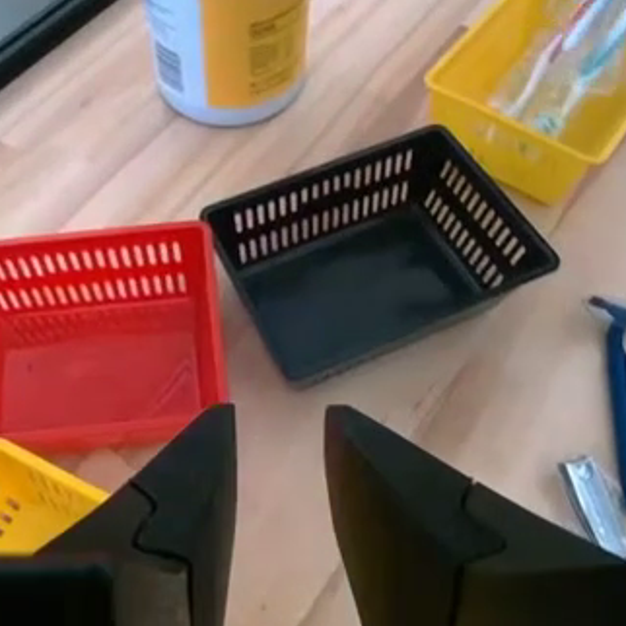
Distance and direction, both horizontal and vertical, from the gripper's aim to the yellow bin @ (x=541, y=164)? Right 17.8 cm, up 2.0 cm.
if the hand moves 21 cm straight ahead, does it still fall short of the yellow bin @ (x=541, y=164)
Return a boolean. True
